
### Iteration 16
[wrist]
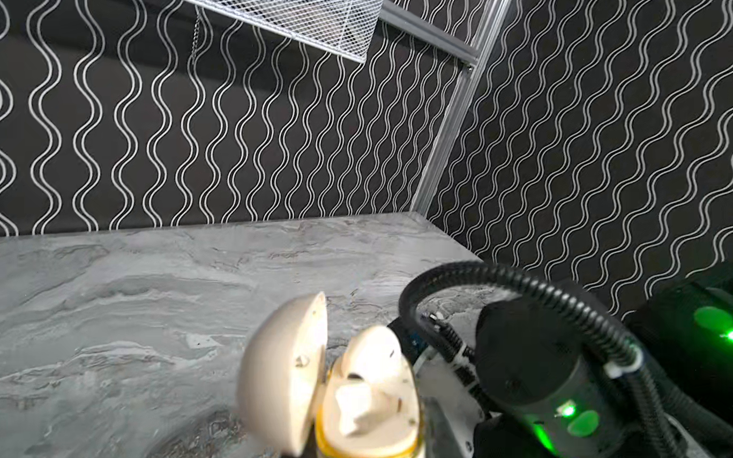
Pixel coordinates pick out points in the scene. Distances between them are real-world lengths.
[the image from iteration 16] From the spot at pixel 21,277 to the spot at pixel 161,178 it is 208 mm.

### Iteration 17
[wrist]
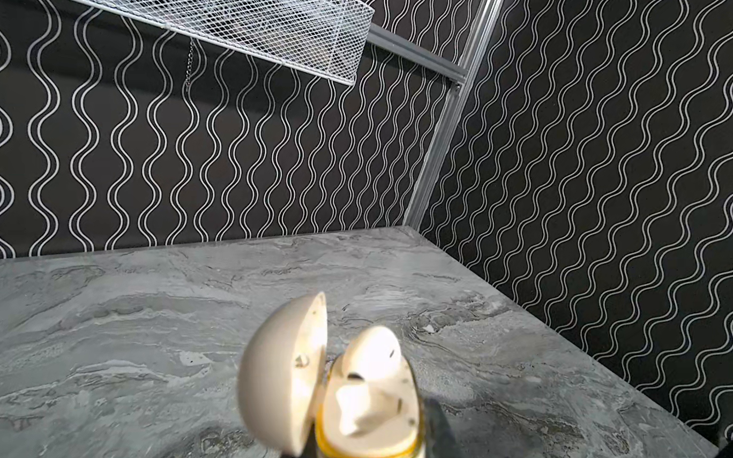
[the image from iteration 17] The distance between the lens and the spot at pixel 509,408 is 504 mm.
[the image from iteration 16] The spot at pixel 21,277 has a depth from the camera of 399 mm.

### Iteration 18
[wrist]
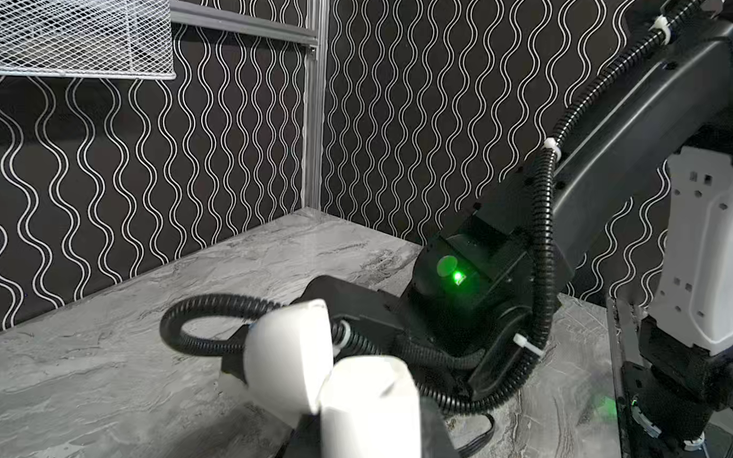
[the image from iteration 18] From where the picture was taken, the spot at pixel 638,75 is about 221 mm away.
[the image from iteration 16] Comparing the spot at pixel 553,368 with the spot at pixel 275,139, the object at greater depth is the spot at pixel 275,139.
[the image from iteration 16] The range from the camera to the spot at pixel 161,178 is 558 mm.
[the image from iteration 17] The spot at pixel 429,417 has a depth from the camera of 89 mm.
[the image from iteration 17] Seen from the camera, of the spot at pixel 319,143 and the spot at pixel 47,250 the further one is the spot at pixel 319,143.
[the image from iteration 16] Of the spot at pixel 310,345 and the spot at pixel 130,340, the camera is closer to the spot at pixel 310,345.
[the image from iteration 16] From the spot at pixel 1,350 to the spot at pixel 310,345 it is 403 mm.
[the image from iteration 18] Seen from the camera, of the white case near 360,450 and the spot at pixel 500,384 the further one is the spot at pixel 500,384.
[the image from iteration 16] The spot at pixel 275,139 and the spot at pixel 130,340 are 385 mm apart.
